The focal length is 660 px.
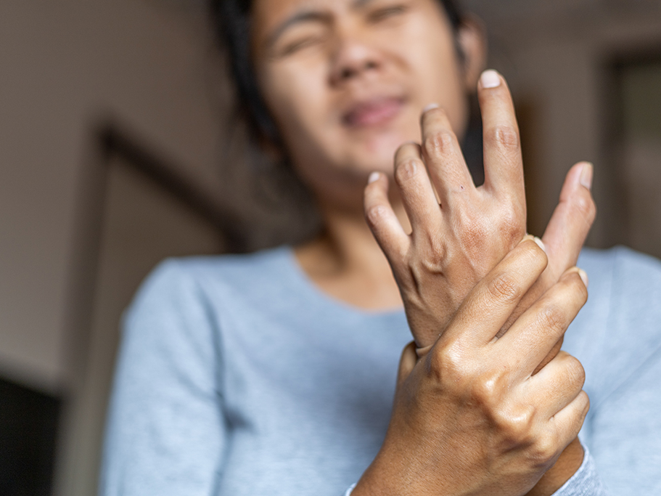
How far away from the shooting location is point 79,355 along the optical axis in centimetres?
225

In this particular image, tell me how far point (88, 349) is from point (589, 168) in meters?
2.07

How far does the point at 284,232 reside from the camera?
1791mm

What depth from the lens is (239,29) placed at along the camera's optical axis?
102 cm

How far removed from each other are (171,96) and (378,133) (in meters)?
2.40

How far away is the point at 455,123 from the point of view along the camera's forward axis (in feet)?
2.77

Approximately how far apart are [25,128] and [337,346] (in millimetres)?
1733

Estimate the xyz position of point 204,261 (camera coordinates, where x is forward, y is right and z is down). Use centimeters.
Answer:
(91, -17, 2)

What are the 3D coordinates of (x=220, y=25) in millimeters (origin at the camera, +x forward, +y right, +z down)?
(1076, -178, -361)

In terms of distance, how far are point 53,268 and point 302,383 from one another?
169 centimetres

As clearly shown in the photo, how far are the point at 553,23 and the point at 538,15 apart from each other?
9 centimetres

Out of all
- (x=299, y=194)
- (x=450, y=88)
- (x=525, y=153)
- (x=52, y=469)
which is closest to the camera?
(x=450, y=88)

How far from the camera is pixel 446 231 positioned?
1.55 ft

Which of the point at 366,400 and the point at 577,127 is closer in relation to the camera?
the point at 366,400

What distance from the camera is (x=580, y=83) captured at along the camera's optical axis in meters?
3.14

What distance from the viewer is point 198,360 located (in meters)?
0.77

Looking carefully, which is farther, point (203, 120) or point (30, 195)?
point (203, 120)

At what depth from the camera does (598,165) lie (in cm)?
299

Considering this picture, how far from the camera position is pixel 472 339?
1.43ft

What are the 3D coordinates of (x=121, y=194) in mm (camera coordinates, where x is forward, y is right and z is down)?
(2578, -810, -206)

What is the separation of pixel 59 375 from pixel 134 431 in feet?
5.30

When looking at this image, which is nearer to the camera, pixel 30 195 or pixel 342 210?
pixel 342 210

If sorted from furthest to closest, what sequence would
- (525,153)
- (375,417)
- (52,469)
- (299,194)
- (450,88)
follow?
(525,153) → (52,469) → (299,194) → (450,88) → (375,417)
